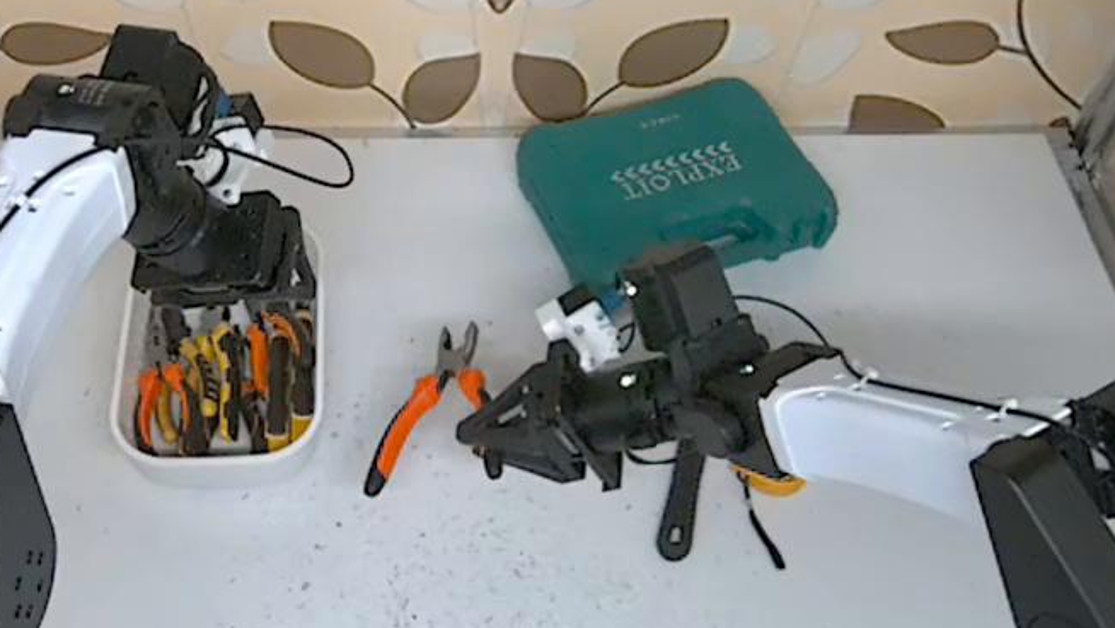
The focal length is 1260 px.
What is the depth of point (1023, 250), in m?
1.155
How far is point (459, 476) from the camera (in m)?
1.000
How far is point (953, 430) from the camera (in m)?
0.590
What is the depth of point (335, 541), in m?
0.963
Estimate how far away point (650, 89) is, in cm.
122.2
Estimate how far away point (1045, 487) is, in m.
0.526
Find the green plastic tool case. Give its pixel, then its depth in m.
(703, 174), 1.133 m
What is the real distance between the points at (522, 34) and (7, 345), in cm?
72.9
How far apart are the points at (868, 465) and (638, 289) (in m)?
0.201
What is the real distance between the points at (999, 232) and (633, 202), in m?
0.346
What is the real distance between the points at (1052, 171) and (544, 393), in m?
0.667
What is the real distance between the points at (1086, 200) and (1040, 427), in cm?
77.0
